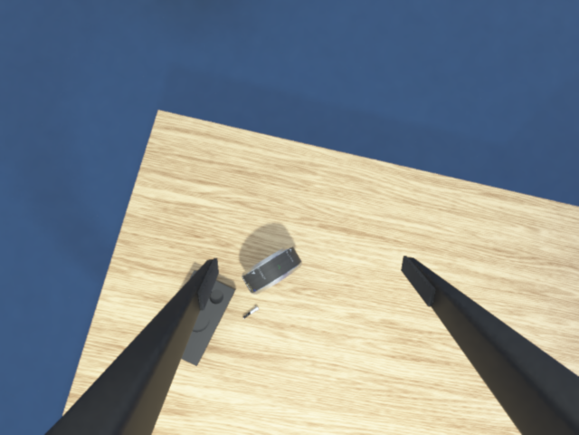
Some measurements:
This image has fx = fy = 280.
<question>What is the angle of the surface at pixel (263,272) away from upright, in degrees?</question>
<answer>72 deg</answer>
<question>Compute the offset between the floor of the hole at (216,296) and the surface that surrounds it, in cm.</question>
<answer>1 cm</answer>
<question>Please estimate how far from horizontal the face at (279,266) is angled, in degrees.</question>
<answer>10 deg</answer>
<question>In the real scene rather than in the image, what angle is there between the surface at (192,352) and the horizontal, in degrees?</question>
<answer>0 deg</answer>
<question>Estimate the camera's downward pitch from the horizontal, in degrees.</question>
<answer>78 deg</answer>
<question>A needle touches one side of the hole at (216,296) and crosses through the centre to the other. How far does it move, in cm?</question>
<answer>2 cm</answer>
